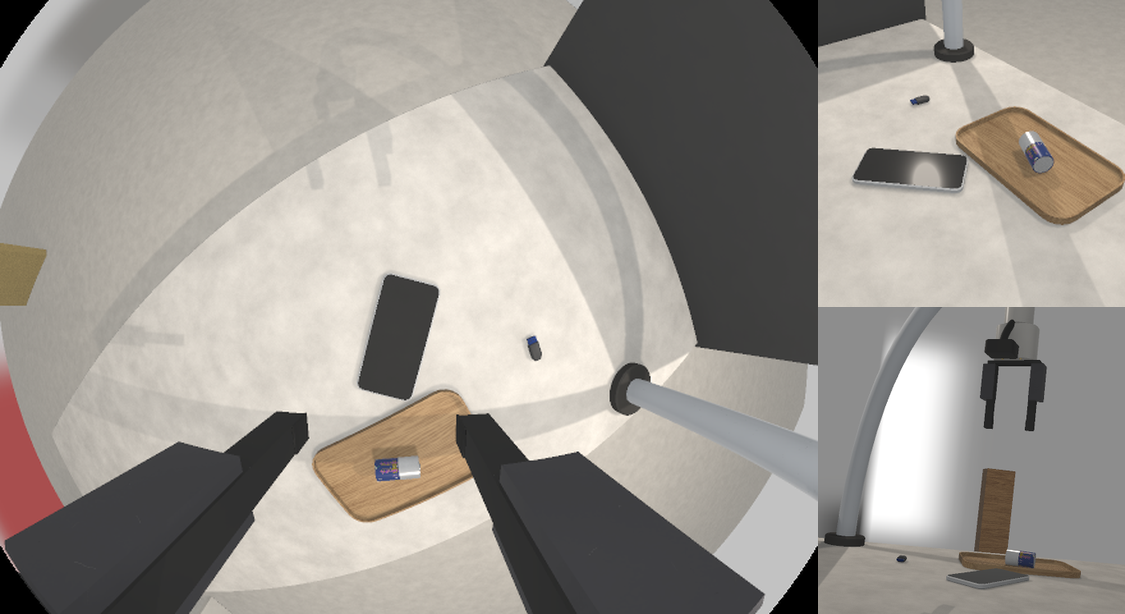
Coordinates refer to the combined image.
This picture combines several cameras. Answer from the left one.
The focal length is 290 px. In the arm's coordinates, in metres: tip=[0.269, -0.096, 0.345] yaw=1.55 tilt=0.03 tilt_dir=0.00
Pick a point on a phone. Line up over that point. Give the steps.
Phone: pixel (398, 336)
Going straight down, the gripper lands at: (395, 344)
Gap right in the image ≈ 0.004 m
Gap up in the image ≈ 0.010 m
Image right, in the arm's axes = (cos(yaw), sin(yaw)) = (cos(1.55), sin(1.55)) = (0.021, 1.000)
Image up, in the arm's axes = (-sin(yaw), cos(yaw)) = (-1.000, 0.021)
Move = gap right × image right + gap up × image up = 0.004 × (0.021, 1.000) + 0.010 × (-1.000, 0.021) = (-0.010, 0.004) m
Goal = tip + move = (0.269, -0.096) + (-0.010, 0.004) = (0.259, -0.092) m
Distance to move = √((-0.010)² + 0.004²) = 0.011 m
Lined up before moving (within 0.02 m)? 0.011 < 0.02, so yes
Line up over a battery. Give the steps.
Battery: pixel (398, 468)
Going straight down, the gripper lands at: (395, 344)
Gap right in the image ≈ 0.003 m
Gap up in the image ≈ -0.169 m
Image right, in the arm's axes = (cos(yaw), sin(yaw)) = (cos(1.55), sin(1.55)) = (0.021, 1.000)
Image up, in the arm's axes = (-sin(yaw), cos(yaw)) = (-1.000, 0.021)
Move = gap right × image right + gap up × image up = 0.003 × (0.021, 1.000) + (-0.169) × (-1.000, 0.021) = (0.169, -0.001) m
Goal = tip + move = (0.269, -0.096) + (0.169, -0.001) = (0.438, -0.097) m
Distance to move = √(0.169² + (-0.001)²) = 0.169 m
Lined up before moving (within 0.02 m)? 0.169 ≥ 0.02, so no
